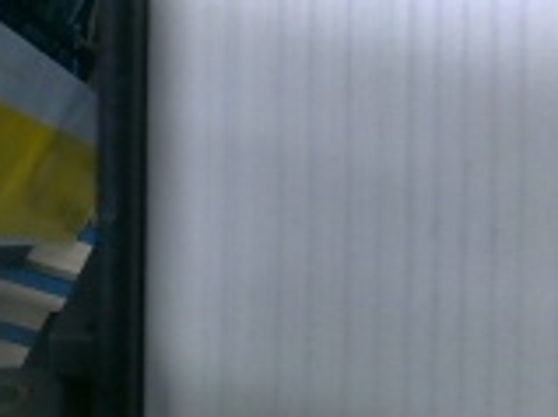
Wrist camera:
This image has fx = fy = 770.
What distance separates the thick black book located at (398, 194) from the camera?
6.0cm

How far is the point at (243, 204) from the thick black book located at (398, 194)?
1.2cm

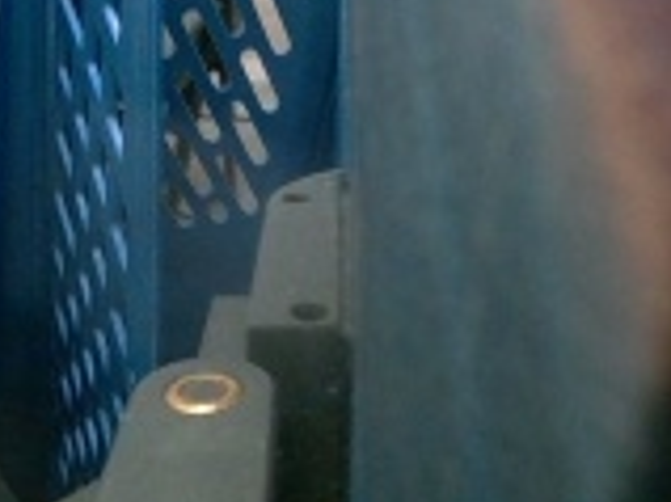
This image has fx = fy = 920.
What distance separates the perforated divider located at (99, 86) from the camera?
16.9cm

How far is the point at (331, 141) from the perforated divider located at (99, 86)?
11.3cm

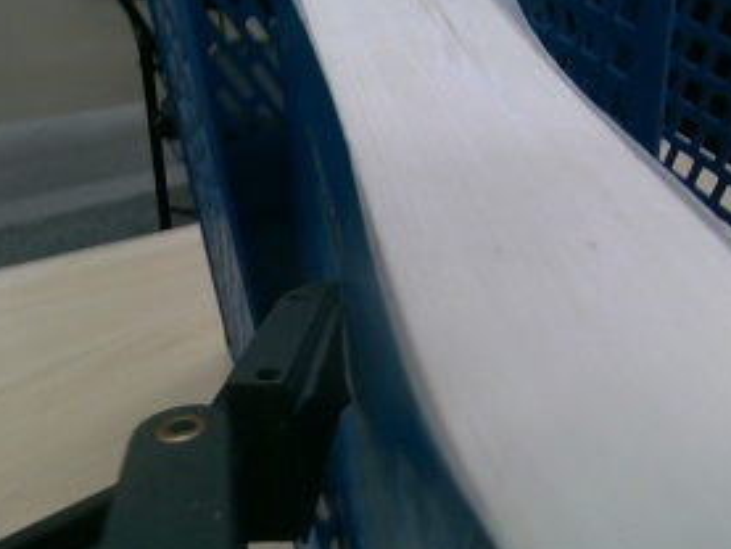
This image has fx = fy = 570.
What distance separates the point at (547, 6) from the camera?
25.7cm

How far is the point at (120, 54) from the point at (151, 267)?
123.0cm

